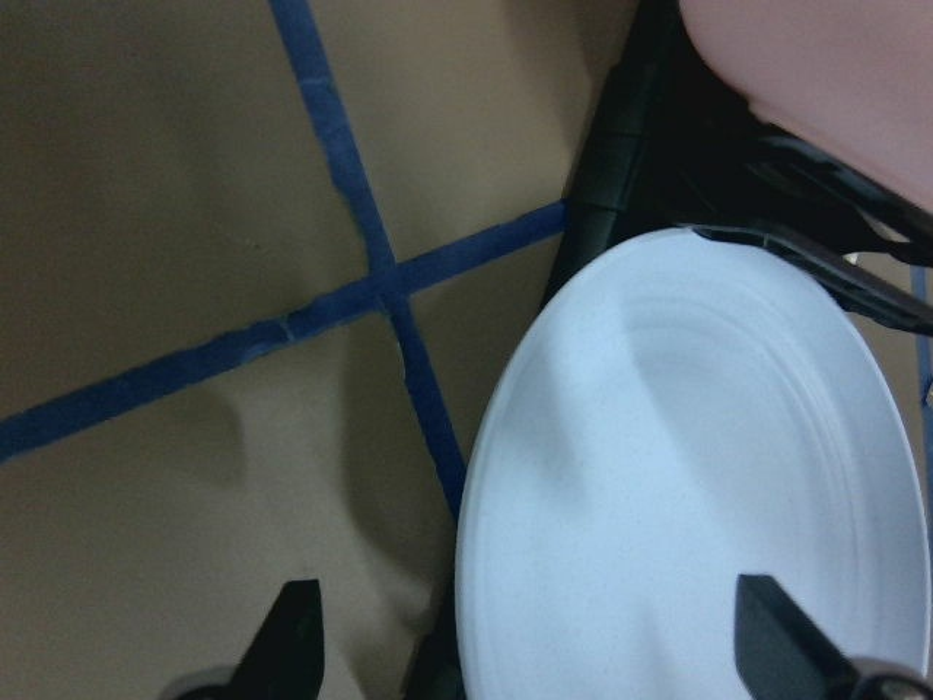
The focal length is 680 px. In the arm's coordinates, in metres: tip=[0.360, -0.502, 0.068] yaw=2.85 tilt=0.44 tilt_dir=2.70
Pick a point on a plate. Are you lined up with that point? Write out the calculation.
Plate: at (685, 483)
Spot straight below the gripper: (431, 507)
Error right in the image ≈ 0.088 m
Error up in the image ≈ -0.003 m
Image right, in the arm's axes = (cos(yaw), sin(yaw)) = (cos(2.85), sin(2.85)) = (-0.958, 0.287)
Image up, in the arm's axes = (-sin(yaw), cos(yaw)) = (-0.287, -0.958)
Move = error right × image right + error up × image up = 0.088 × (-0.958, 0.287) + (-0.003) × (-0.287, -0.958) = (-0.083, 0.028) m
Goal = tip + move = (0.360, -0.502) + (-0.083, 0.028) = (0.277, -0.474) m
Length of the move = √((-0.083)² + 0.028²) = 0.088 m
Lined up (within 0.02 m)? 0.088 ≥ 0.02, so no
